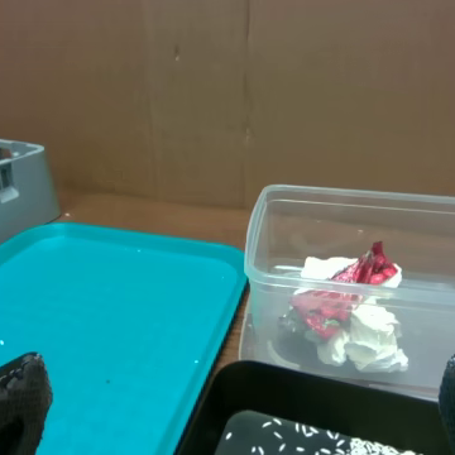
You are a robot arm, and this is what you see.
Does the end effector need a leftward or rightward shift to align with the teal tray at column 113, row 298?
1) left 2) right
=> 1
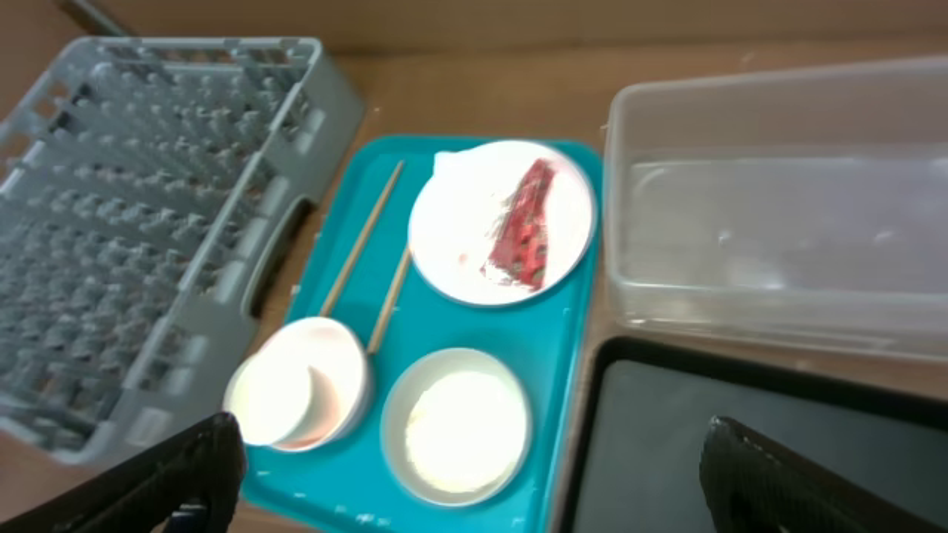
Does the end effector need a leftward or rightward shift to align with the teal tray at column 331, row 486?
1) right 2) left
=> 2
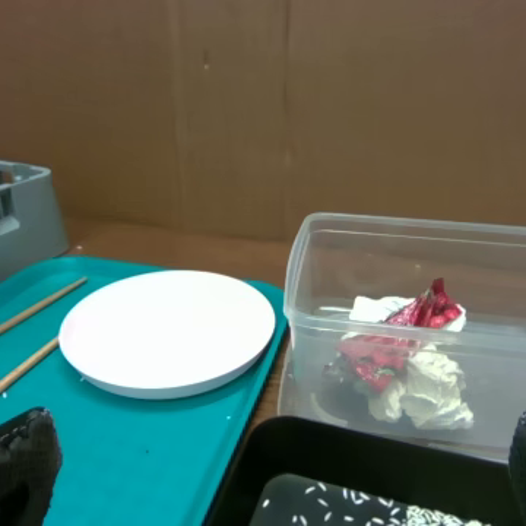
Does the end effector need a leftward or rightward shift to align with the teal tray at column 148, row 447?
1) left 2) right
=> 1
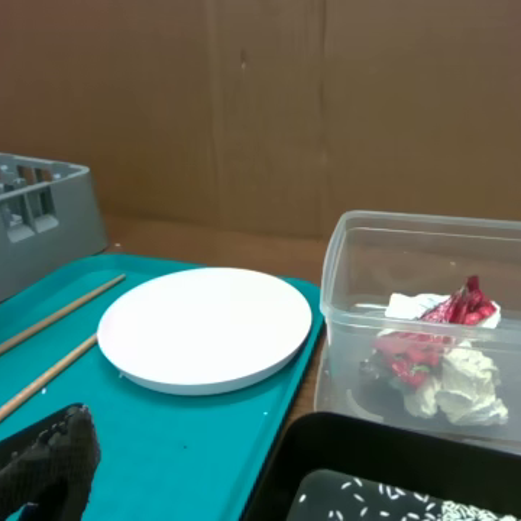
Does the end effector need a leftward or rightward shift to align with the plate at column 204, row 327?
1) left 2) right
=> 1
